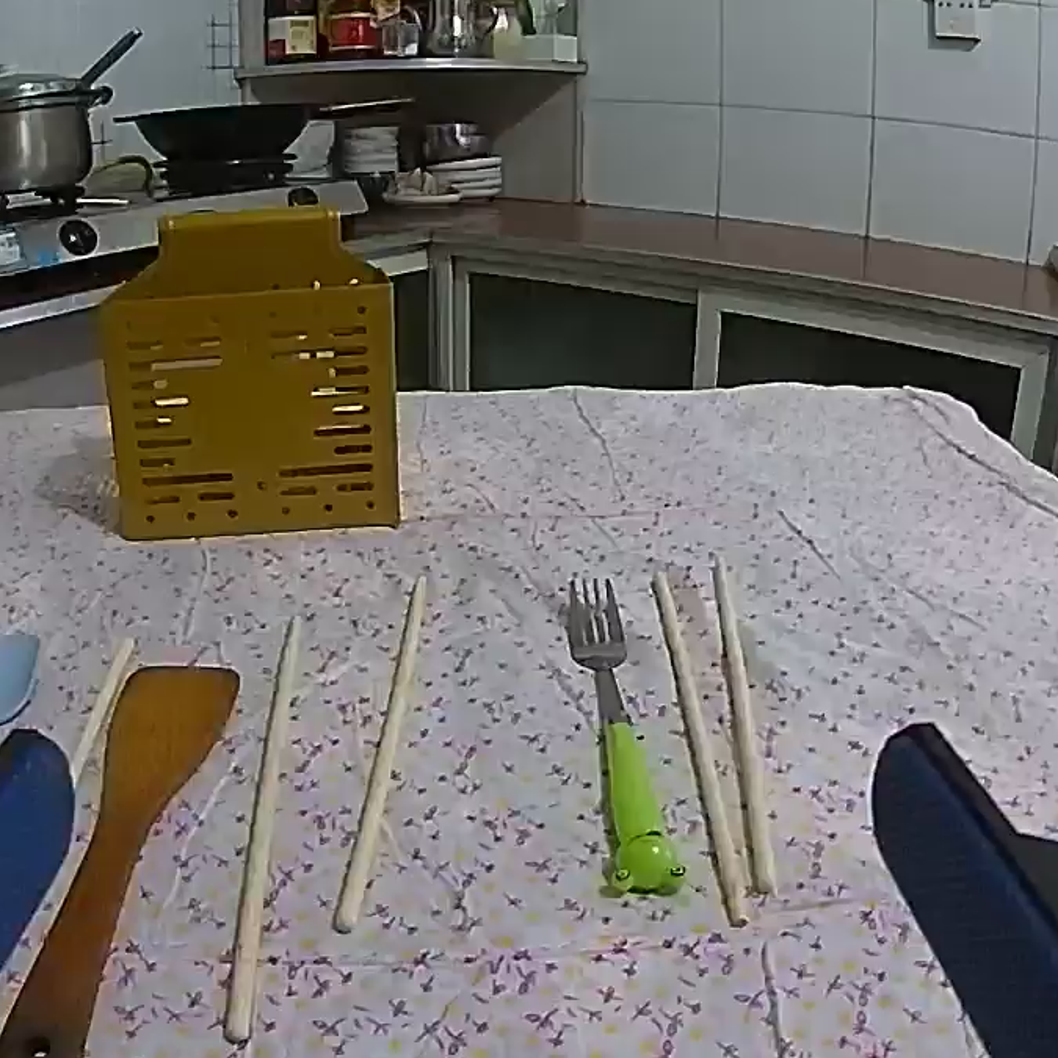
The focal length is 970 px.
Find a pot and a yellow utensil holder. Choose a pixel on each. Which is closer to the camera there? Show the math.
Pot: pixel (14, 137), depth ≈ 120.6 cm
Yellow utensil holder: pixel (250, 348), depth ≈ 48.1 cm
Comparison: 48.1 < 120.6
Answer: yellow utensil holder
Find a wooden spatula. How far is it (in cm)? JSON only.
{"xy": [171, 710], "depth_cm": 35.2}
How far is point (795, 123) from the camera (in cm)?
175.2
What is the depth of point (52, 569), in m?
0.46
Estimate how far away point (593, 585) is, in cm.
45.2
